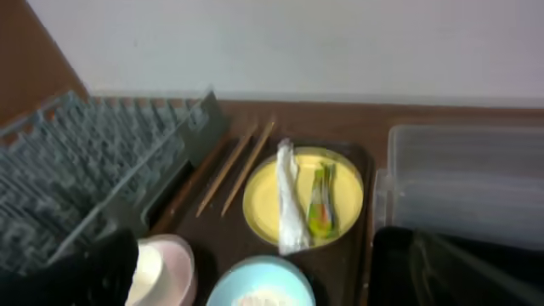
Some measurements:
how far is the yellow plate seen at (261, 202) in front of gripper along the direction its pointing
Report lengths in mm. roughly 306 mm
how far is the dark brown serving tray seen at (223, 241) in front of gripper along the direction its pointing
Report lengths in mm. roughly 249 mm
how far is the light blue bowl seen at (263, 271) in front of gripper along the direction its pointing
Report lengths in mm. roughly 165 mm
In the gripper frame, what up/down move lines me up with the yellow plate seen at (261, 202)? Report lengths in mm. down by 193 mm
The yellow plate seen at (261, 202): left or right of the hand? left
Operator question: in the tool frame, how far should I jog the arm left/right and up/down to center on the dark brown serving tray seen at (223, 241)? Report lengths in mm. left by 70 mm, then down by 224 mm
